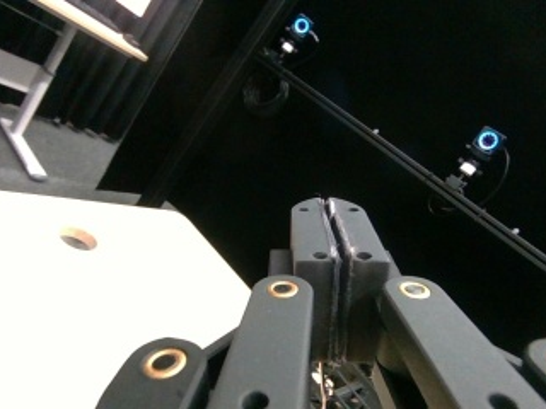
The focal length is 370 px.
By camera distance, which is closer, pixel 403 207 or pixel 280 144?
pixel 403 207

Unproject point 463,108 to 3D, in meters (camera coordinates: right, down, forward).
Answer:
(0.647, -0.328, 1.222)

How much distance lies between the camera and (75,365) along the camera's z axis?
0.332 meters

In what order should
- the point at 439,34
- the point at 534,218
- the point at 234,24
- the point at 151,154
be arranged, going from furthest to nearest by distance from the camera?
the point at 151,154, the point at 234,24, the point at 439,34, the point at 534,218

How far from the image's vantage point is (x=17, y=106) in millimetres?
2202

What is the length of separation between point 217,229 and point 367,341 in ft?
5.419

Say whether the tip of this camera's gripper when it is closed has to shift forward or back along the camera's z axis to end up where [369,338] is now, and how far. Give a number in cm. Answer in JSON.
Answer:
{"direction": "back", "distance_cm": 3.0}

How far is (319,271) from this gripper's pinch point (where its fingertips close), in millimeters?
33

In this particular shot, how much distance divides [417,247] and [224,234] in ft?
2.736

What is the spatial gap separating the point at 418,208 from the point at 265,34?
942 mm

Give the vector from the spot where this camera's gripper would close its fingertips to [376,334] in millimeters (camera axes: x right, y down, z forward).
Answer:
(8, 22, -31)

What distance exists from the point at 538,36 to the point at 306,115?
82.3 cm

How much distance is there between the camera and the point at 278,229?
61.07 inches

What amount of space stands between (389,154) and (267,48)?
0.720 metres

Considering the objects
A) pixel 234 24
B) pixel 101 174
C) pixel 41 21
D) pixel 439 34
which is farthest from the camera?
pixel 101 174

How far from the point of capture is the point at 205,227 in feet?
5.722

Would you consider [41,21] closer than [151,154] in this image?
No

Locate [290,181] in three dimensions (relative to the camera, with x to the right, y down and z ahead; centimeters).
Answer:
(7.7, -9.5, 153.5)

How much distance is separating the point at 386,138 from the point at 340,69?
34.9 centimetres

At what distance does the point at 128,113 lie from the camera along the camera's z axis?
2519mm

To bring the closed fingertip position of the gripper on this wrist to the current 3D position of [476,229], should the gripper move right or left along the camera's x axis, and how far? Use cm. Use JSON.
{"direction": "right", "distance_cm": 65.1}

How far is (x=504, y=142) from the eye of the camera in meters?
1.157

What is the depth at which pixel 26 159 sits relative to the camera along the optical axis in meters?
1.768

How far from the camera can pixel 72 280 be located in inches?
16.31

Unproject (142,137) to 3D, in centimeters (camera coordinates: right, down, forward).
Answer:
(-54.7, -28.4, 158.9)

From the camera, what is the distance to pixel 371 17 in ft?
4.592

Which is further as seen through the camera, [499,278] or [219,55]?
[219,55]
